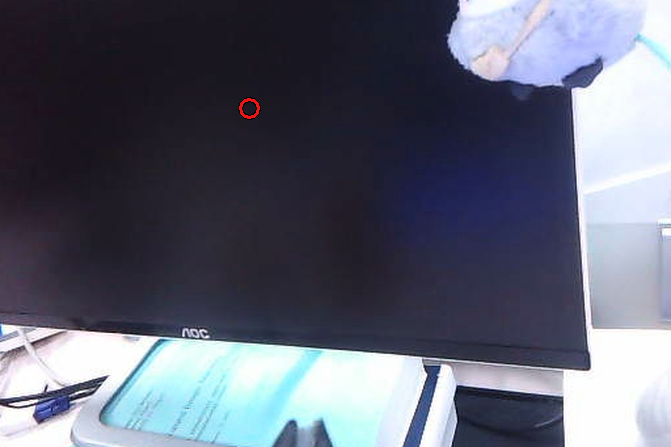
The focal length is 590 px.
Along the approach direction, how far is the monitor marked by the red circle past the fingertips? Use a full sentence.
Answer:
Looking down the gripper's axis, the fingertips are behind the monitor marked by the red circle by 22.1 cm.
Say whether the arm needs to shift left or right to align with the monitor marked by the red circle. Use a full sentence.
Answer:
The monitor marked by the red circle is positioned to the gripper's left.
